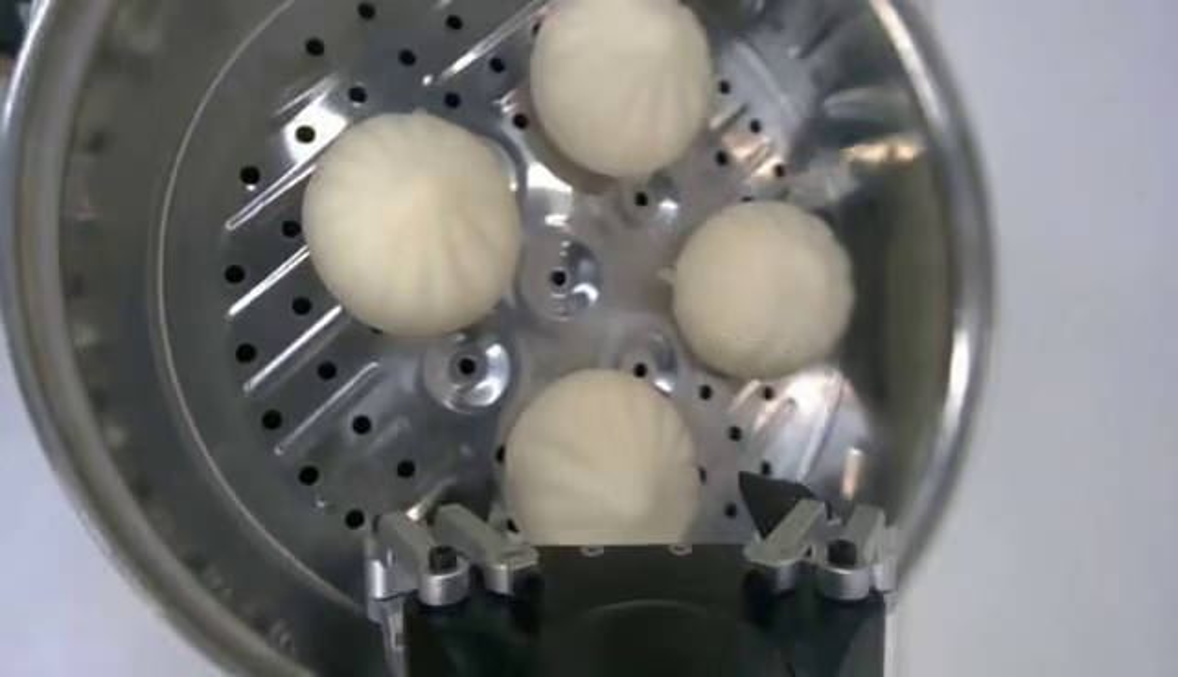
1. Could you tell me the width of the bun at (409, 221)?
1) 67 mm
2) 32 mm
1
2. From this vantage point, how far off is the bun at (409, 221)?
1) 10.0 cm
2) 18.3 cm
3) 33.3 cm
2
